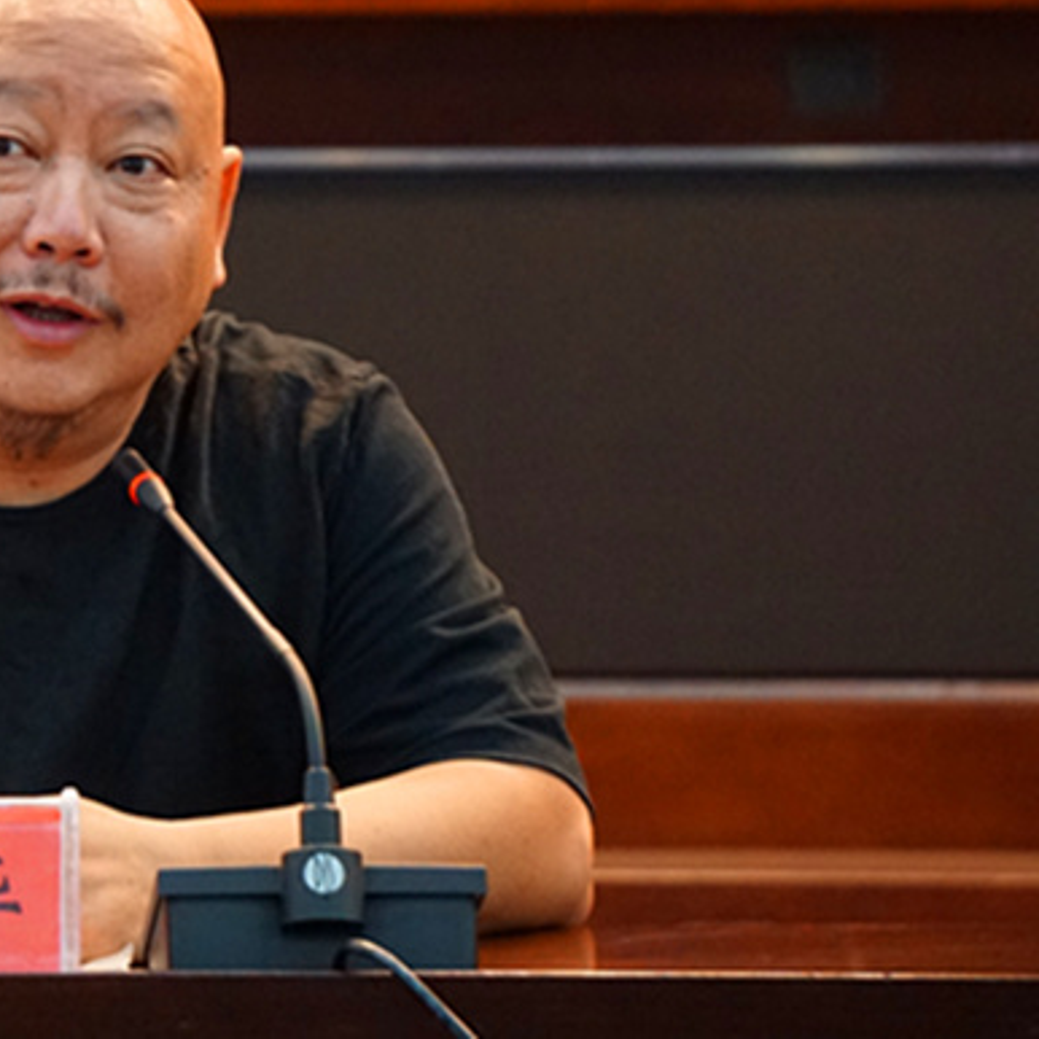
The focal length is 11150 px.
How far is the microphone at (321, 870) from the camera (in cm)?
498.0
